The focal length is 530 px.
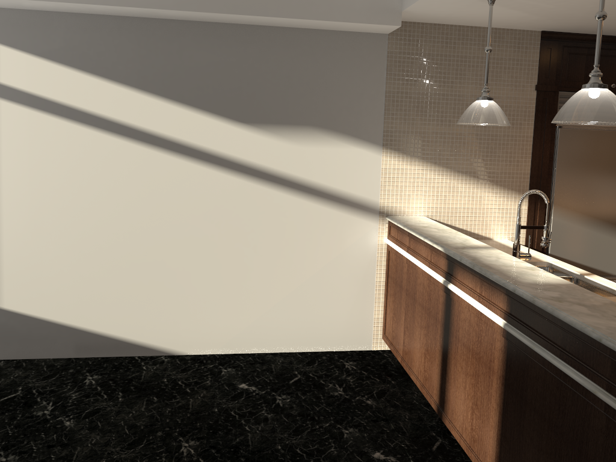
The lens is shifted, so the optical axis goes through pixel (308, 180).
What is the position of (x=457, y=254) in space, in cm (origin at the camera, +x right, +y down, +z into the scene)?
(82, 40, 291)

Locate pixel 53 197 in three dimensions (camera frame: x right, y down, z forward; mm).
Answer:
(-1814, 120, 3790)

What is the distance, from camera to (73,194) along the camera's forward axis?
3.81 meters

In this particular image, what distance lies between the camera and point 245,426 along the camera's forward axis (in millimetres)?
3102

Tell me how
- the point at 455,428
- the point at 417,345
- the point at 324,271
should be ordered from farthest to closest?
the point at 324,271
the point at 417,345
the point at 455,428

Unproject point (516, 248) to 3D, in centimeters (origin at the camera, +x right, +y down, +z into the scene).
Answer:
(123, 40, 314)

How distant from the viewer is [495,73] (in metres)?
4.19

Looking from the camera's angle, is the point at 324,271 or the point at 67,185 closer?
the point at 67,185

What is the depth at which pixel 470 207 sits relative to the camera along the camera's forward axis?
4.27 meters

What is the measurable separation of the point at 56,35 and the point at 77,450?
104 inches

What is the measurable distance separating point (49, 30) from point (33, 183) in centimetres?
107

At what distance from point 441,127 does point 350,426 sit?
89.8 inches

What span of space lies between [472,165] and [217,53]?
216 centimetres

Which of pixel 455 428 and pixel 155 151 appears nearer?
pixel 455 428

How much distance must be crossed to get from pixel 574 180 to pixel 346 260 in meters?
2.01

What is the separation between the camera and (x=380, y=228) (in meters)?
4.17

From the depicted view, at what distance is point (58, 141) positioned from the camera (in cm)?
376

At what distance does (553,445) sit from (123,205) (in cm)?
304

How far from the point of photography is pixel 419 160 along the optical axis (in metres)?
4.17

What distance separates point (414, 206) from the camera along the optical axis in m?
4.20

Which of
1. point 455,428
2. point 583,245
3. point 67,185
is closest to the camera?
point 455,428

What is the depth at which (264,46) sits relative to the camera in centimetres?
391

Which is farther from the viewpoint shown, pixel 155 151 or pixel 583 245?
pixel 583 245
